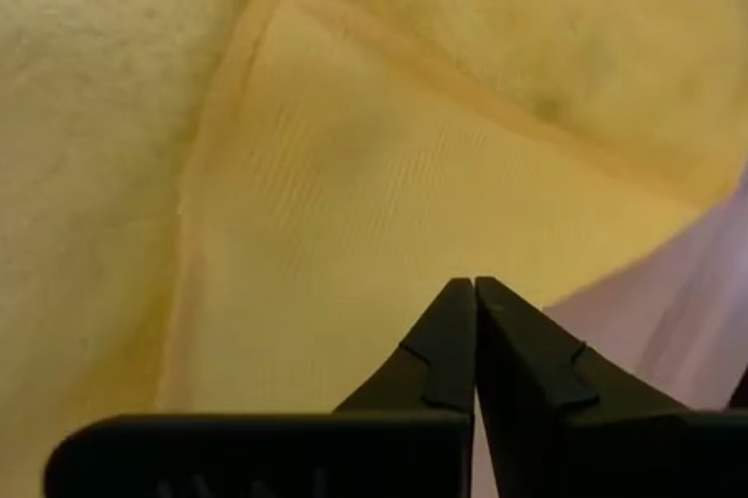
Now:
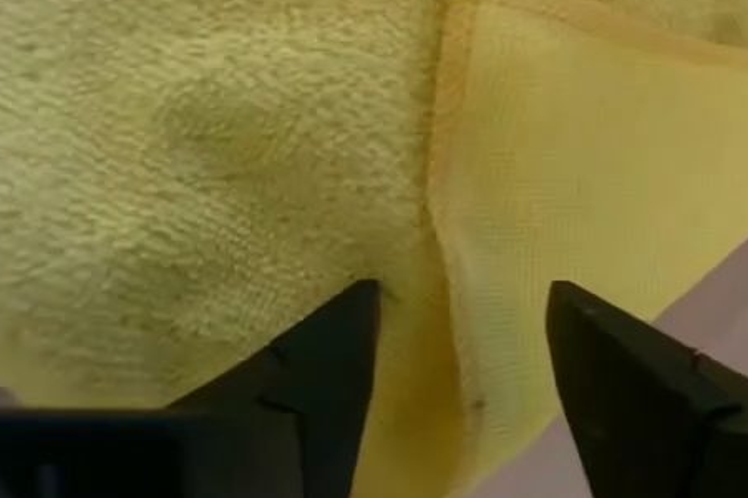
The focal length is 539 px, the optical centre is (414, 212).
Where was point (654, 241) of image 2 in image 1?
hidden
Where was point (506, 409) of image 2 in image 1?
hidden
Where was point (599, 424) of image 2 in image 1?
on the gripper
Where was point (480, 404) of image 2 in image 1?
hidden
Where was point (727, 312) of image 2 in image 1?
hidden
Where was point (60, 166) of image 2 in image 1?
out of view
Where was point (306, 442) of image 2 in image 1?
on the gripper
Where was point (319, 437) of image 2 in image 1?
on the gripper
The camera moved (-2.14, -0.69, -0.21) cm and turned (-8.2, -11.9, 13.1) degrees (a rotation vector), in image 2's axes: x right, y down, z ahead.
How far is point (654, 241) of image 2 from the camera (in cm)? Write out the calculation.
Same point in image 1: hidden, so can't triangulate
Depth by eye ≈ 14.0 cm
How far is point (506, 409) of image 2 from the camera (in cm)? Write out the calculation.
Same point in image 1: hidden, so can't triangulate
Depth by eye ≈ 12.3 cm
